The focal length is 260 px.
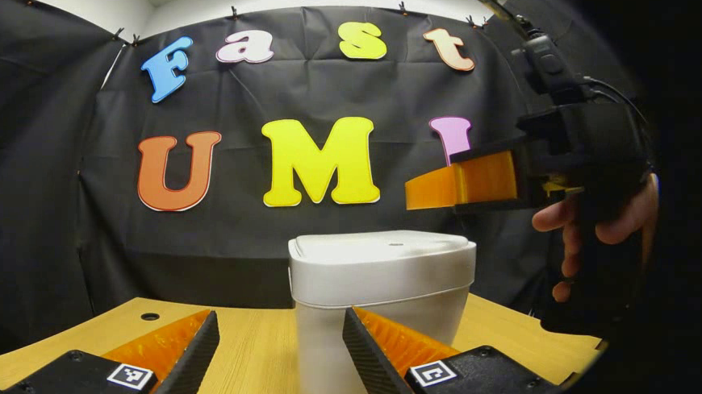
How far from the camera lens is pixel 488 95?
82.7 cm

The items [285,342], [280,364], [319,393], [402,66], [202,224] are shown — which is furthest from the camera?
[402,66]

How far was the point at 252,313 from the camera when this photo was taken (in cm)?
57.0

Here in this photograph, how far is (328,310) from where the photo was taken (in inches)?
7.15

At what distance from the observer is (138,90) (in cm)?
62.6

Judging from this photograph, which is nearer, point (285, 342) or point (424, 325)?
point (424, 325)

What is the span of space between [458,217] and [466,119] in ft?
1.230

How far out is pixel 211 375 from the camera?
0.891ft

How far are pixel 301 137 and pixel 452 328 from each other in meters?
0.654

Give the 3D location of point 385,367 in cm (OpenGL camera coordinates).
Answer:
(1.9, -7.6, -8.2)

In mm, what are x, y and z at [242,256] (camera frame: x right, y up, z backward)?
(-286, -184, -630)

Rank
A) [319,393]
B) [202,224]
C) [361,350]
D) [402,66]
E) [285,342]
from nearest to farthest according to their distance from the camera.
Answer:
1. [361,350]
2. [319,393]
3. [285,342]
4. [202,224]
5. [402,66]

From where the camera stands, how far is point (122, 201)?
549 mm

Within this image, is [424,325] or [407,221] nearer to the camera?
[424,325]

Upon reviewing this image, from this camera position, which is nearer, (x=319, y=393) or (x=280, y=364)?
(x=319, y=393)

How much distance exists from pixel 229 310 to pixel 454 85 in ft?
3.645

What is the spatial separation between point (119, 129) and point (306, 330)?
90.5cm

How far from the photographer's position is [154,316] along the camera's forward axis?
424 millimetres

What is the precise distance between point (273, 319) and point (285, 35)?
1.039 meters

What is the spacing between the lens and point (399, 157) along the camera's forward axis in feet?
2.473

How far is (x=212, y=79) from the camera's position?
0.688 metres

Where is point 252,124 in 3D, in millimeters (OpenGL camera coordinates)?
(-280, 250, -698)

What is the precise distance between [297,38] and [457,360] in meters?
1.015
